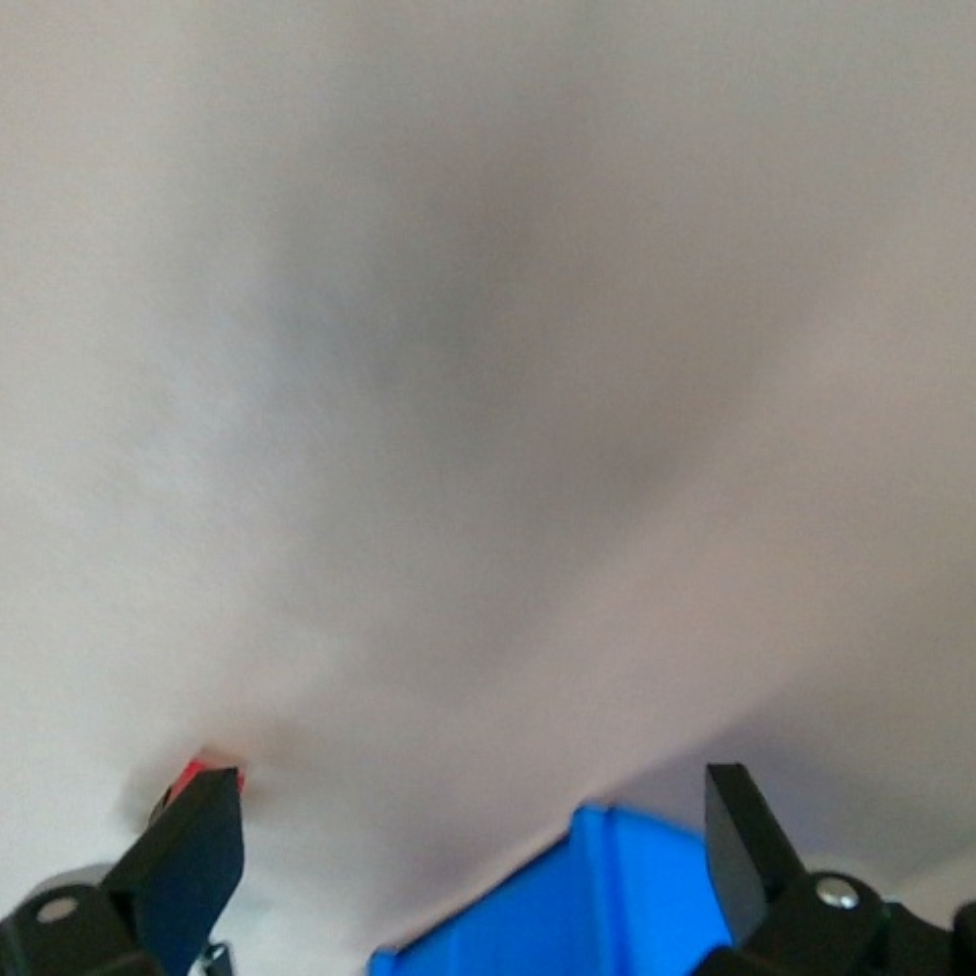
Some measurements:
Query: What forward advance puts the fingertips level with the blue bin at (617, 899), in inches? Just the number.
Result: 11.4
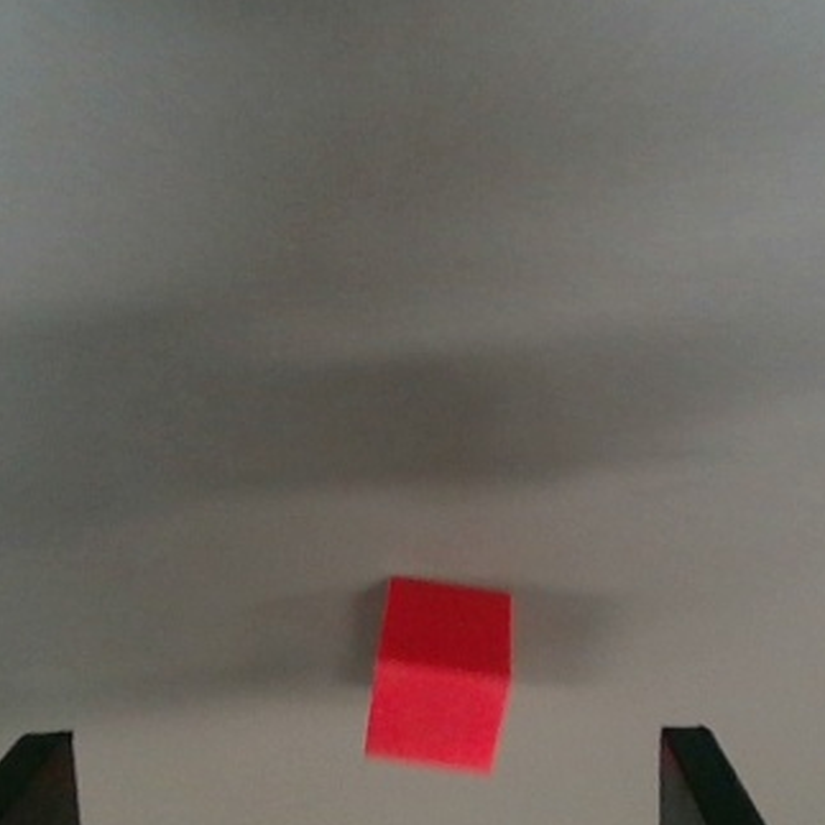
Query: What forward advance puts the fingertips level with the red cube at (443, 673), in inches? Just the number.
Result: 3.6
